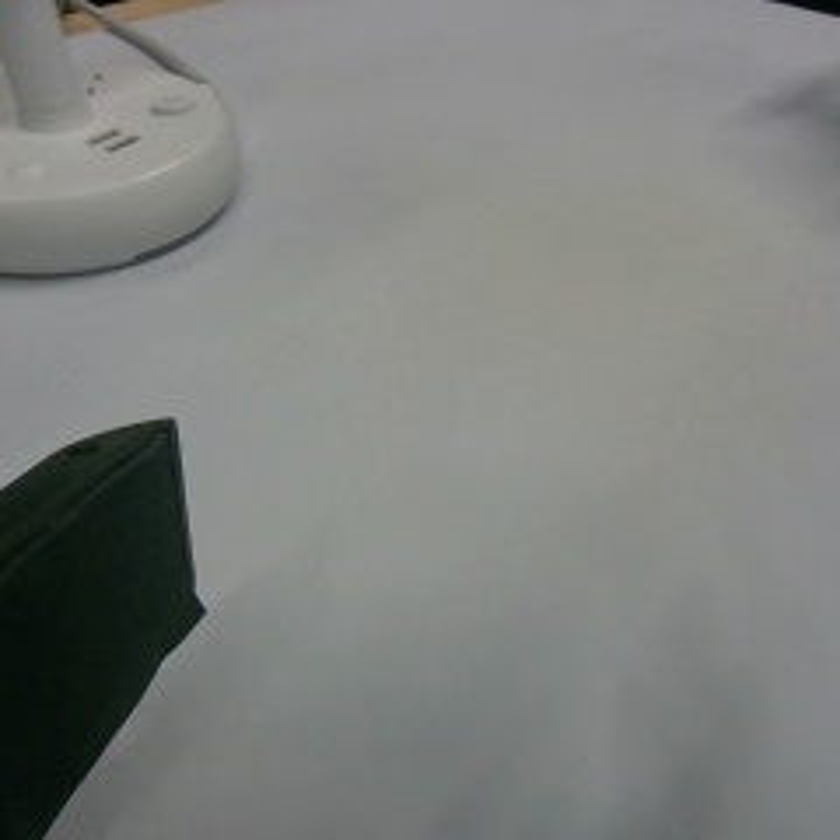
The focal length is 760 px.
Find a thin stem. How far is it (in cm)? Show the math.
Position in the image: (36, 61)
Edges: (5, 72), (67, 50)
Apparent size = √((67 − 5)² + (72 − 50)²) = 66 px
Actual size ≈ 2.1 cm
Depth = focal length × actual size ÷ apparent size = 760 × 2.1 ÷ 66 = 24.2 cm
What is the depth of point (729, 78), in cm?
42.5
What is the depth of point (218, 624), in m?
0.165
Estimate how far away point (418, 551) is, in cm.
18.2
